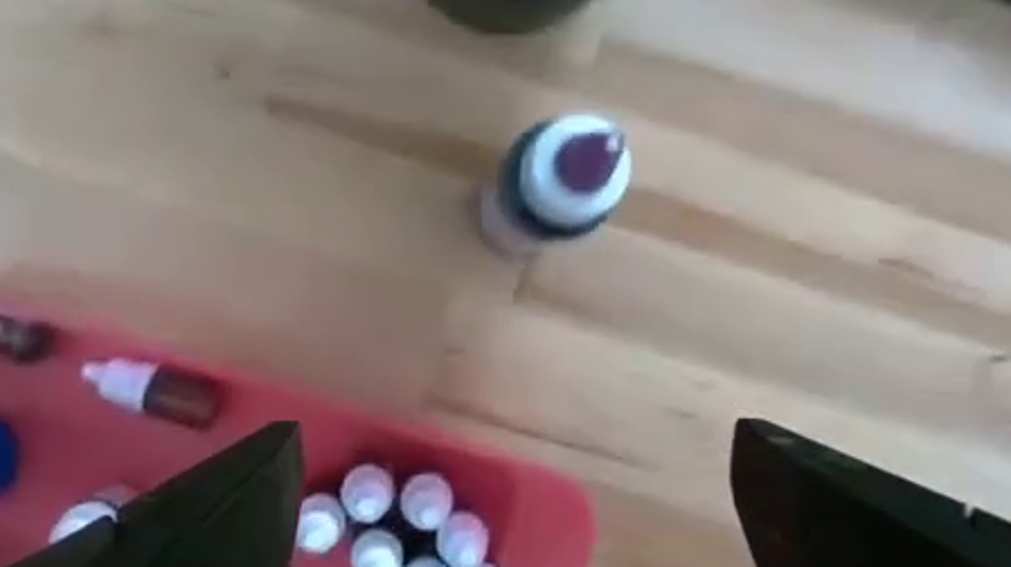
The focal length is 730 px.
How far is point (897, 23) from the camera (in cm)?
30.6
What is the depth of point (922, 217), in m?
0.310
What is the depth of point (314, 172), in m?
0.280
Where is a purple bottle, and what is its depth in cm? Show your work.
Position in the image: (552, 194)
Opposite edges: (532, 129), (571, 236)
Size in the image = √((571 − 532)² + (236 − 129)²) = 114 px
True size ≈ 3.1 cm
Distance from the camera = focal length × true size / size in the image = 730 × 3.1 / 114 = 19.9 cm
